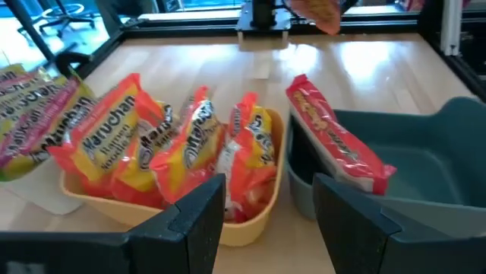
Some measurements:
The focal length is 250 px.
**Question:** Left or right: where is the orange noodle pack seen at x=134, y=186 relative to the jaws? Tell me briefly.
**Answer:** Left, no doubt.

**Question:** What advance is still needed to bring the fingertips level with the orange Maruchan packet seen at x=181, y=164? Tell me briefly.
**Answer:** Still 0.077 metres.

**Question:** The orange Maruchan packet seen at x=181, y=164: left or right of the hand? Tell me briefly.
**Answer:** Easy: left.

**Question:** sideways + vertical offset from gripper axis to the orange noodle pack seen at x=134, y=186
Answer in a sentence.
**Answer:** In gripper coordinates, pointing the fingers straight at the orange noodle pack seen at x=134, y=186 calls for a shift of 0.102 metres to the left and 0.050 metres down.

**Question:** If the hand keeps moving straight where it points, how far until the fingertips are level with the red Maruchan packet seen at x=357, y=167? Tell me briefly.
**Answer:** Roughly 0.066 metres.

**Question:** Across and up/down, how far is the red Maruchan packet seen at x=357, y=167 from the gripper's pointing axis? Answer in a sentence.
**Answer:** In the end effector's frame, pointing the fingers straight at the red Maruchan packet seen at x=357, y=167 calls for a shift of 0.072 metres to the right and 0.026 metres down.

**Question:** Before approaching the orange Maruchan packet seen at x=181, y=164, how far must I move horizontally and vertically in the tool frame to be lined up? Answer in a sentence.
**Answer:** The gripper should go 0.060 metres to the left and 0.028 metres down.

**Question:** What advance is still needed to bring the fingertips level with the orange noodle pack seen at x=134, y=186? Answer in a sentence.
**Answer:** That'd be 0.080 metres.

